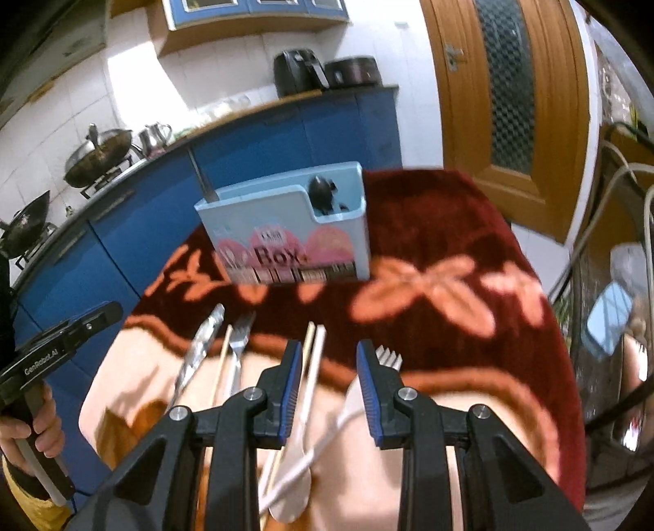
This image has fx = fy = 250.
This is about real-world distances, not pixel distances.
Q: The point at x=490, y=188 to the point at x=397, y=249, how far?
A: 130.7 cm
Q: Which object, the point at x=415, y=351 or the point at x=490, y=188, has more distance to the camera?
A: the point at x=490, y=188
Q: Find the real distance, not the image one, between the point at x=415, y=351 and the point at x=174, y=166.
A: 78.2 cm
Q: Of the point at x=397, y=249 and the point at x=238, y=438, which has the smaller depth?
A: the point at x=238, y=438
Q: In this picture, how far from the camera is the point at x=306, y=370?
A: 20.3 cm
